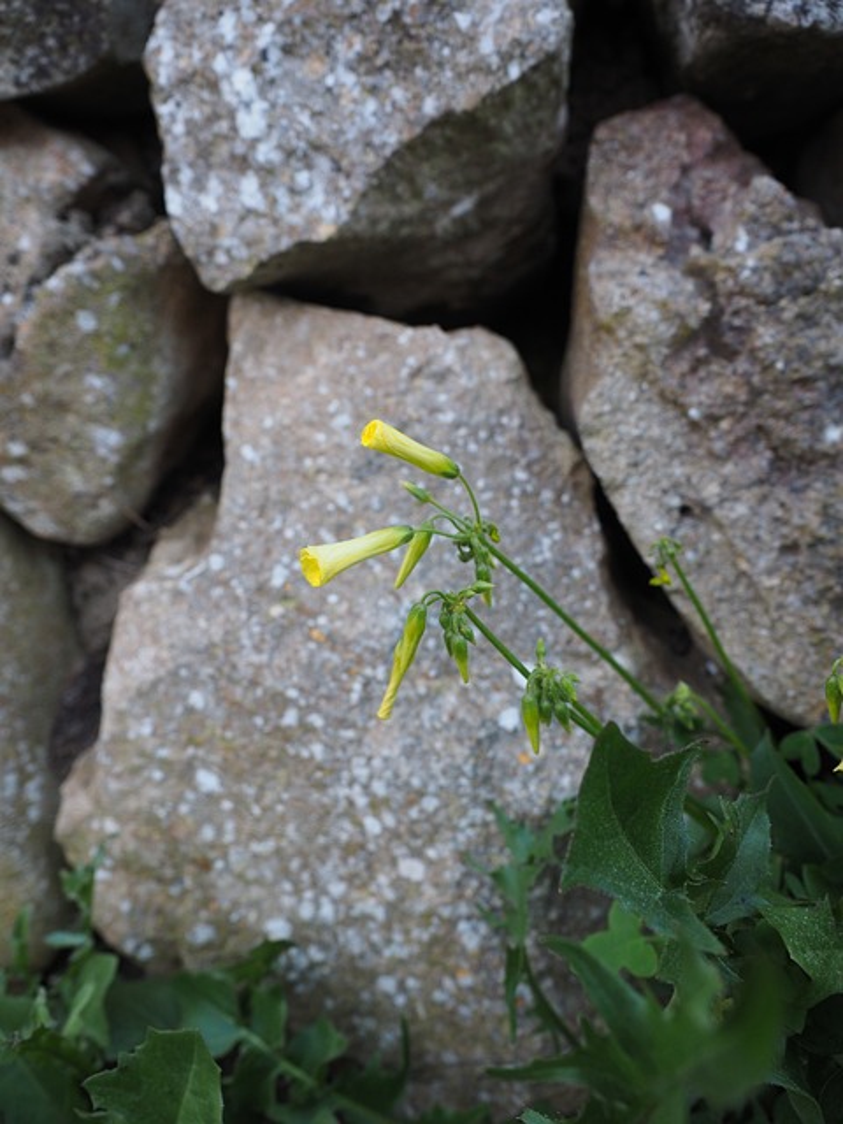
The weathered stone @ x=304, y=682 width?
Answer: 273 millimetres.
